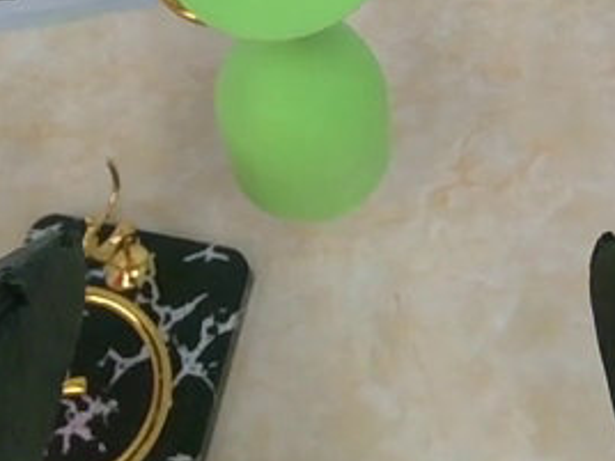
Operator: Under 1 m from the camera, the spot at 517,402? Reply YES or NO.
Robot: YES.
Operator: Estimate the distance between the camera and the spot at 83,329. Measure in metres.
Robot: Looks like 0.532 m.
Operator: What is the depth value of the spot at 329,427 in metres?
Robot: Looks like 0.517 m.
